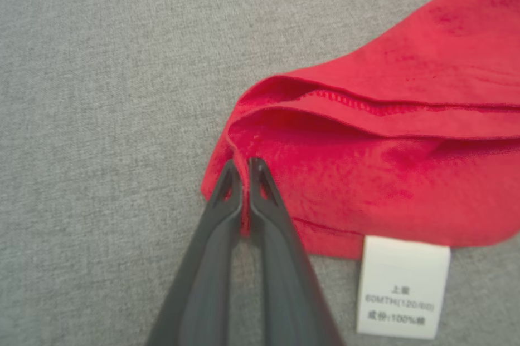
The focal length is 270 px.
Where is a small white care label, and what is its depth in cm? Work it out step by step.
Pixel: (406, 265)
Edge pixels: (396, 336), (408, 241)
Span in pixels = sqrt((408 - 396)^2 + (336 - 241)^2) = 96 px
True span ≈ 3.1 cm
Distance = focal length * true span / span in pixels = 270 * 3.1 / 96 = 8.7 cm
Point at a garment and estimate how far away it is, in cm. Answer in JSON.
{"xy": [421, 138], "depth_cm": 9.6}
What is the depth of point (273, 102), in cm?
11.2
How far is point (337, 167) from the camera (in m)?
0.098
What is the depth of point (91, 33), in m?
0.142
